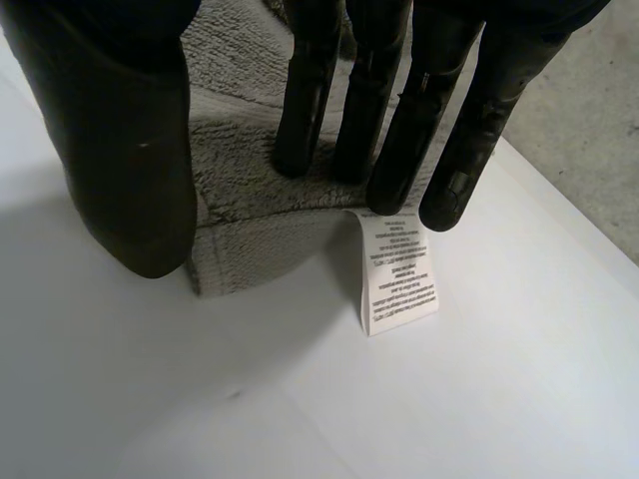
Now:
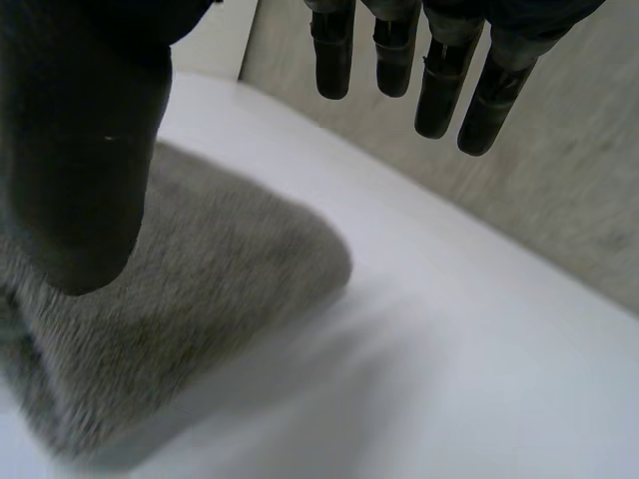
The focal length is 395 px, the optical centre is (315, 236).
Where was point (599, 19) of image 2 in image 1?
out of view
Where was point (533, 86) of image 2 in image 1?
out of view
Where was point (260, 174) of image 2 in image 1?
out of view
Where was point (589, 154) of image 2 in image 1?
out of view
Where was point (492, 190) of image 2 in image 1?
out of view
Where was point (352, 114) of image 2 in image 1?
out of view
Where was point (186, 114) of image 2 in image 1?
out of view
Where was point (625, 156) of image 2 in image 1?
out of view
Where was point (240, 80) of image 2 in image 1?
out of view
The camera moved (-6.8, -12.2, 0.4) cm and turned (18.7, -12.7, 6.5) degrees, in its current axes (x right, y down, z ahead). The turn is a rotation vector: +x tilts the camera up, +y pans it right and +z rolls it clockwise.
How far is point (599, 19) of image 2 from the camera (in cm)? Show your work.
Same point in image 1: out of view, so can't triangulate
Depth by eye ≈ 48.5 cm
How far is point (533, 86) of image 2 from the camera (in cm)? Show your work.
Same point in image 1: out of view, so can't triangulate
Depth by eye ≈ 54.1 cm
